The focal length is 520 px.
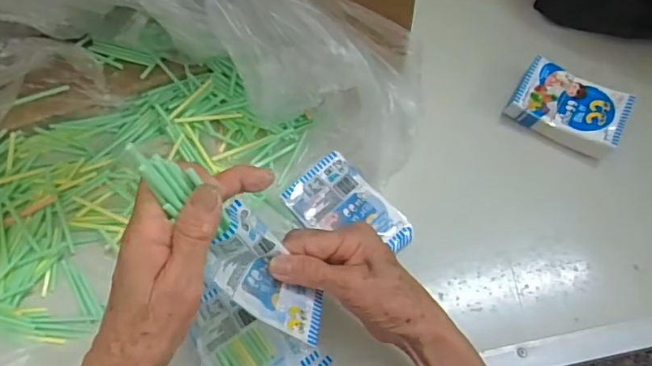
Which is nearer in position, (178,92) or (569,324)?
(569,324)

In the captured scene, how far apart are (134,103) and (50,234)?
14.6 cm

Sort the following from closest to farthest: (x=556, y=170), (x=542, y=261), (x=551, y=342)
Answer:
(x=551, y=342) < (x=542, y=261) < (x=556, y=170)

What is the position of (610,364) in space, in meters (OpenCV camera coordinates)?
(0.585, 0.374, 1.024)

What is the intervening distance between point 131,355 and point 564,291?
35.3 centimetres

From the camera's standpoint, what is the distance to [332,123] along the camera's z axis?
482mm

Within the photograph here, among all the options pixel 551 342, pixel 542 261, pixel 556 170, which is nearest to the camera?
pixel 551 342

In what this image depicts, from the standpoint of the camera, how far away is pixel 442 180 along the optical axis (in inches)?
24.40

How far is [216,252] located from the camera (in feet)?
1.06

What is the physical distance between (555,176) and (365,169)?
0.648 ft

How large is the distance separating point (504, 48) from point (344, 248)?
0.41m

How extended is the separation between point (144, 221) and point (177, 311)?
0.170 ft

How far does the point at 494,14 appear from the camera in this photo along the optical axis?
63.9 centimetres

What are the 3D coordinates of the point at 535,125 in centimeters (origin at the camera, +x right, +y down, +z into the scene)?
(20.7, -5.7, 50.4)

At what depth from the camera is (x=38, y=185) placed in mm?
489

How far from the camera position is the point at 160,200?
0.29m

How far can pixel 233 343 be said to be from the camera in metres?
0.41

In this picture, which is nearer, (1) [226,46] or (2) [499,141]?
(1) [226,46]

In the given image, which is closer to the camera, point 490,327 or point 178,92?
point 490,327

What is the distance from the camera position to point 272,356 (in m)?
0.40

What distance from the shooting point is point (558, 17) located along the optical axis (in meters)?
0.59

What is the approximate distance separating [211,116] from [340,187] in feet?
0.47

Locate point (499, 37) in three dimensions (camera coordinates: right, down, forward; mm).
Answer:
(216, -181, 642)
